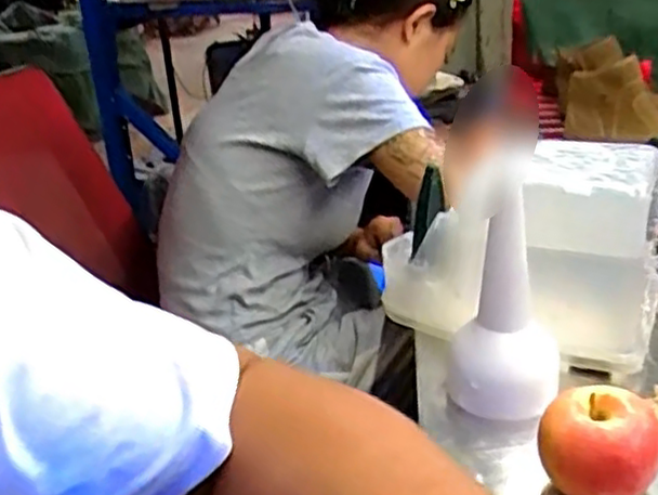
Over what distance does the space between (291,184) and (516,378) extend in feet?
1.53

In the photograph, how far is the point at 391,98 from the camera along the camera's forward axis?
2.888ft

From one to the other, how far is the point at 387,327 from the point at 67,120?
73.0 cm

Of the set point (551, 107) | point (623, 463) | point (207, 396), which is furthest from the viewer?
point (551, 107)

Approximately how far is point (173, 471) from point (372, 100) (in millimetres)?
653

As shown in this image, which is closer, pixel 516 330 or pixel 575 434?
pixel 575 434

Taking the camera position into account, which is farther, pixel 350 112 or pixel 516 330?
pixel 350 112

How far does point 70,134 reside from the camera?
4.052 ft

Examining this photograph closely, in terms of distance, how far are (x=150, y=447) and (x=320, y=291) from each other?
0.78 metres

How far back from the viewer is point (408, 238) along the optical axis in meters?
0.79

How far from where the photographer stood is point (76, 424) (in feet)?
0.90

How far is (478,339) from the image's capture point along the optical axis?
594mm

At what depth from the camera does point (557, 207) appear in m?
0.60

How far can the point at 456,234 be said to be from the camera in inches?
27.23

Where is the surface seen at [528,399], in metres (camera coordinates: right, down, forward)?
(0.155, 0.118, 0.578)

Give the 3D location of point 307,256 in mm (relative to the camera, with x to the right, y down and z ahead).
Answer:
(-29, 12, 1039)

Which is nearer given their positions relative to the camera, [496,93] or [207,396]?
[207,396]

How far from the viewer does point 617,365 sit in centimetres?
63.0

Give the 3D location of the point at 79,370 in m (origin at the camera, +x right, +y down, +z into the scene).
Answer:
(-0.092, 0.046, 0.278)

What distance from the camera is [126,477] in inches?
11.47

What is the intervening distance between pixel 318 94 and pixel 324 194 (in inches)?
4.86

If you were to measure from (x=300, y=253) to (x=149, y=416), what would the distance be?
732 millimetres

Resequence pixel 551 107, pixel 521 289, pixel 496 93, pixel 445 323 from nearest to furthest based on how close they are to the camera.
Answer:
pixel 521 289
pixel 445 323
pixel 496 93
pixel 551 107
